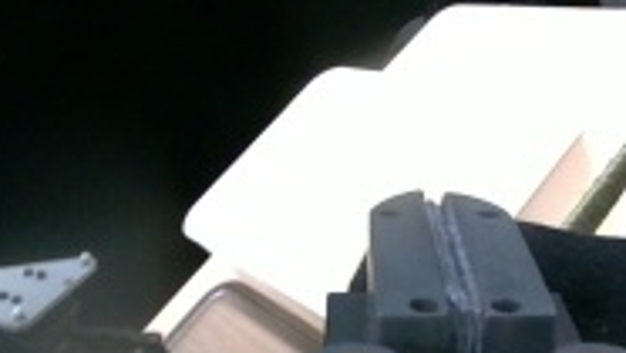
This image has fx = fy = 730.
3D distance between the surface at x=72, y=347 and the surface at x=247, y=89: 3.9 ft
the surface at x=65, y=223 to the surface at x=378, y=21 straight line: 2.7 ft
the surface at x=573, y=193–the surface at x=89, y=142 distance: 3.6 ft
